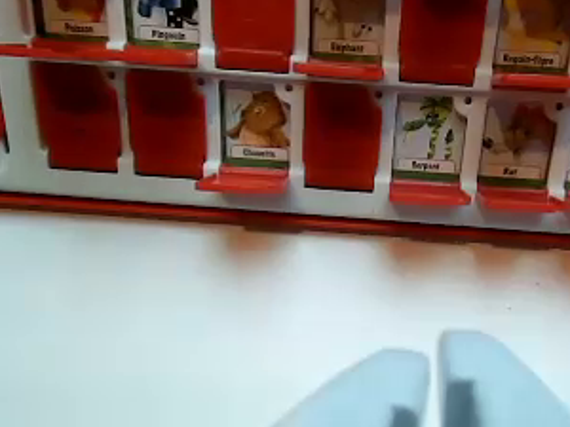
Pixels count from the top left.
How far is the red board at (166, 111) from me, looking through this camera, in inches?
I'd estimate 9.2 inches.
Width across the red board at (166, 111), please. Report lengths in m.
Maybe 0.027 meters.
